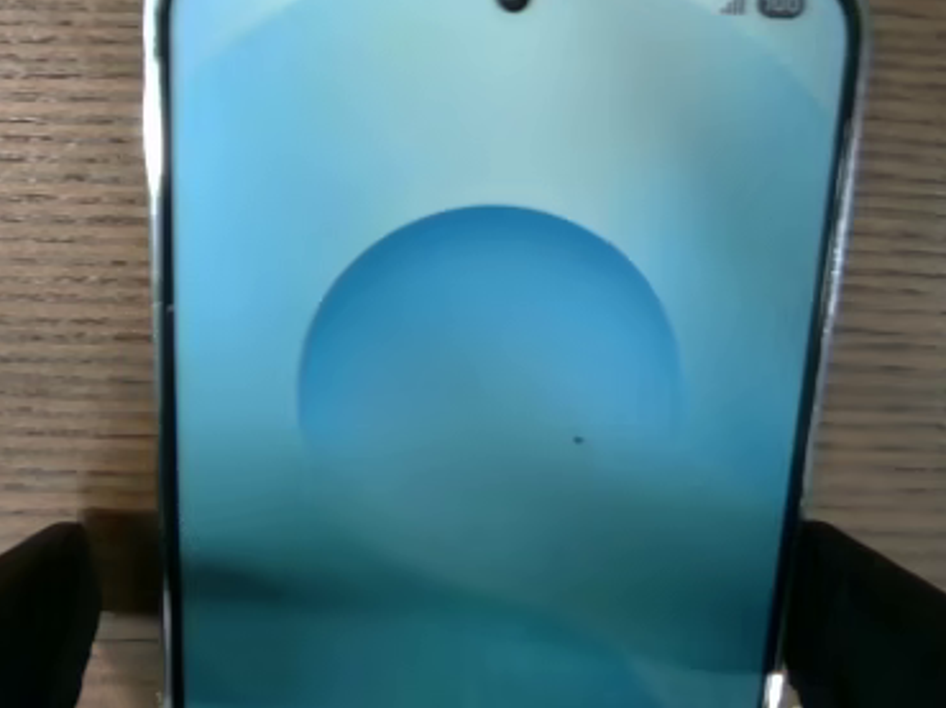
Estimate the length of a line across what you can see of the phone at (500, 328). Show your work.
Actual size ≈ 7.0 cm
Edge pixels: (157, 328), (829, 328)
Size in pixels = 829 - 157 = 672 px
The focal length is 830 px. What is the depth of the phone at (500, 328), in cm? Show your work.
Distance from the camera = focal length × actual size / size in pixels = 830 × 7.0 / 672 = 8.6 cm
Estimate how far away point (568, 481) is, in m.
0.09
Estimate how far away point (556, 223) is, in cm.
8.2
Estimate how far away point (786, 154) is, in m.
0.08
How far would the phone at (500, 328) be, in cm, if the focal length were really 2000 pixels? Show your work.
Distance from the camera = focal length × actual size / size in pixels = 2000 × 7.0 / 672 = 20.8 cm
